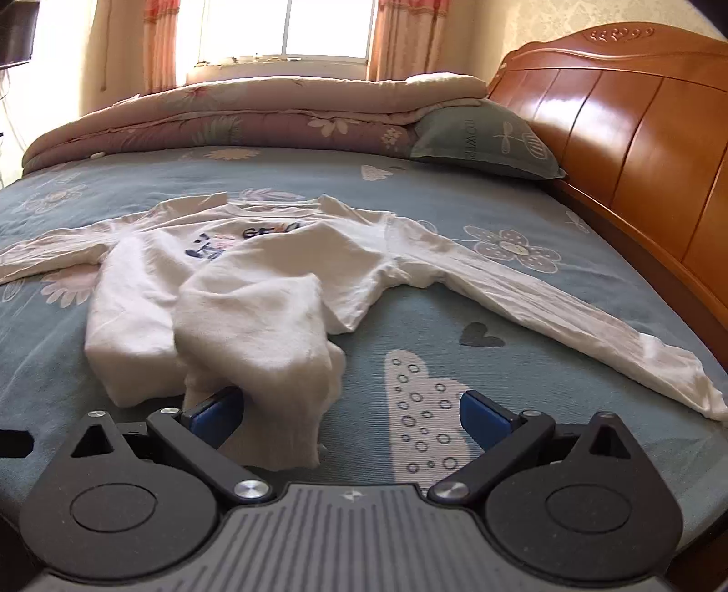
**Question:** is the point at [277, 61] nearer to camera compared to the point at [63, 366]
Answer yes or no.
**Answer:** no

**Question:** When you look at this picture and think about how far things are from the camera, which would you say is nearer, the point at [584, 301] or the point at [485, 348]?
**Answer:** the point at [485, 348]

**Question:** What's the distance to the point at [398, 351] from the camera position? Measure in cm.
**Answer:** about 26.8 cm

